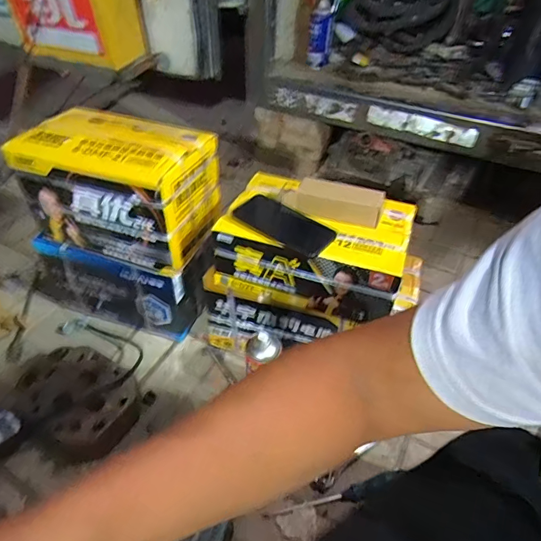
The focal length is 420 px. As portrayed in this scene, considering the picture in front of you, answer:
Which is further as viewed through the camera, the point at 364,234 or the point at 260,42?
the point at 260,42

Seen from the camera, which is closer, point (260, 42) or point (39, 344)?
point (39, 344)

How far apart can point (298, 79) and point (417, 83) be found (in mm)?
343

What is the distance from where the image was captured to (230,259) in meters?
0.714

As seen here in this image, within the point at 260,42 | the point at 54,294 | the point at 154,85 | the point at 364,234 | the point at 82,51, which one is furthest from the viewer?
the point at 154,85

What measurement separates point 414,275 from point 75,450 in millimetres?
672

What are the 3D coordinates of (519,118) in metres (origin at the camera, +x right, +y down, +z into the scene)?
(0.635, -0.388, 1.068)

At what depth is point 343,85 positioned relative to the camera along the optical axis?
48.20 inches

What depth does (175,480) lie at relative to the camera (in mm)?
231

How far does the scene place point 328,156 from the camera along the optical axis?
1.351 metres

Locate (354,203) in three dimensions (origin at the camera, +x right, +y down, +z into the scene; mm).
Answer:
(137, -110, 682)

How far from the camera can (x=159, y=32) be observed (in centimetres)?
116.9

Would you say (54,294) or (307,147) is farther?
(307,147)

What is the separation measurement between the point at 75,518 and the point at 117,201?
56.9 cm

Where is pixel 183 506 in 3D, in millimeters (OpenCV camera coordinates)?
(-49, 132, 235)

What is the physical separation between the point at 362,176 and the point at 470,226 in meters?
0.361

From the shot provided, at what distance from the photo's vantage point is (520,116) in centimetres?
107.5

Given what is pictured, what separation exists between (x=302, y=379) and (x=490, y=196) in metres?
1.148

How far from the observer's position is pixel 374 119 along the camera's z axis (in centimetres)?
117.0

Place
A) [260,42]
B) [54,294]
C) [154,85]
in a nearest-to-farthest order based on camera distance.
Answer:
[54,294]
[260,42]
[154,85]

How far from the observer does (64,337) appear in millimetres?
906

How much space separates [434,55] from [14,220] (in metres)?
1.289

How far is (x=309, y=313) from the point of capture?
29.03 inches
